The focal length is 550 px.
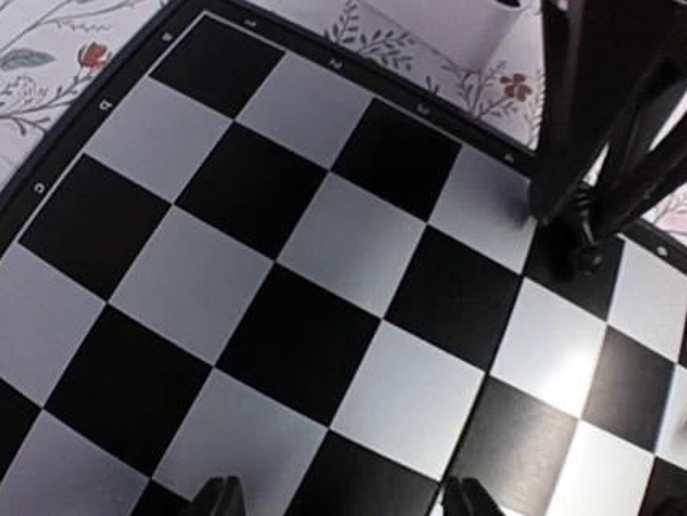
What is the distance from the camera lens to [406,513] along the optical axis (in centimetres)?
12.6

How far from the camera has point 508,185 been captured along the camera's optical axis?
16.5 cm

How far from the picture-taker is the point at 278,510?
0.398 feet

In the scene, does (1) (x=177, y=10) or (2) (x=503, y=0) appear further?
(2) (x=503, y=0)

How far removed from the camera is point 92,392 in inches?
4.79

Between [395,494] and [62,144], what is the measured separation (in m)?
0.130

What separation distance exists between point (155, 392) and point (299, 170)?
71 mm

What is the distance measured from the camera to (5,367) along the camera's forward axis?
0.389ft

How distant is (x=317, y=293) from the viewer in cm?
14.2

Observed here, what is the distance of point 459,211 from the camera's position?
0.158m

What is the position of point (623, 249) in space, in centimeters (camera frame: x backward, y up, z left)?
(-16.6, 0.2, -9.2)

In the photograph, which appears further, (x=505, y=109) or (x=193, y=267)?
(x=505, y=109)

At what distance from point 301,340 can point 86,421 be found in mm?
57

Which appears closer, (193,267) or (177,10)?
(193,267)

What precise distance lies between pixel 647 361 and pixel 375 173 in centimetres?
10.3

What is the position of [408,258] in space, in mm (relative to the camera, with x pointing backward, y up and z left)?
(-150, 0, -18)

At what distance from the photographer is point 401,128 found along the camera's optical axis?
0.539 ft

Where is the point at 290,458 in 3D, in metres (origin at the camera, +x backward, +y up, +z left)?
(-0.126, -0.048, 0.013)

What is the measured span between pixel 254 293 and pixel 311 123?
5.4cm

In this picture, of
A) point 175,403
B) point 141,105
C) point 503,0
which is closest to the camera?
point 175,403

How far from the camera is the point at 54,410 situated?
118mm

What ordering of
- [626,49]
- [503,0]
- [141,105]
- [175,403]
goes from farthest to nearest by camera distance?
[503,0] > [141,105] > [175,403] > [626,49]

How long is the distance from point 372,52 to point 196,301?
0.378 feet
